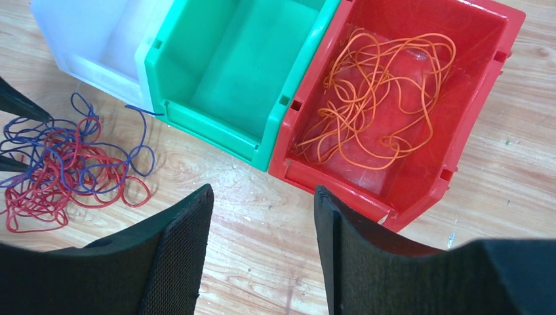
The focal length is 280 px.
What direction, left or right, puts the gripper in line with the green bin at pixel column 190, row 46?
left

What's the approach-axis offset to the green bin at pixel column 190, row 46 from the fingertips?
157 mm

the red bin at pixel column 485, row 85 less than 300 mm from the end effector fingertips
yes

